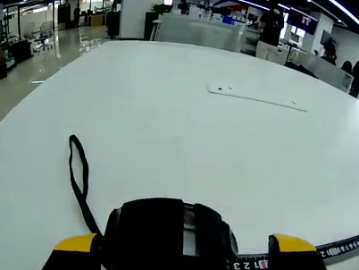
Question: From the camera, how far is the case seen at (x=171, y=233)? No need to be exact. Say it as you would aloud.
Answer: eighty-three millimetres

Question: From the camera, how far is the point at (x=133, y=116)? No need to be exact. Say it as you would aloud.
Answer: three hundred five millimetres

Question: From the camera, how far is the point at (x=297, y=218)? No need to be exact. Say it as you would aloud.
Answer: one hundred seventy-seven millimetres

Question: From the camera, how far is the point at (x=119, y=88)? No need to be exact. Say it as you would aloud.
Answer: three hundred ninety millimetres

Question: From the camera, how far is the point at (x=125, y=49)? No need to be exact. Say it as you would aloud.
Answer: six hundred ninety-six millimetres

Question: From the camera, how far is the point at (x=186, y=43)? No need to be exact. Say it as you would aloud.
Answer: nine hundred fifty millimetres

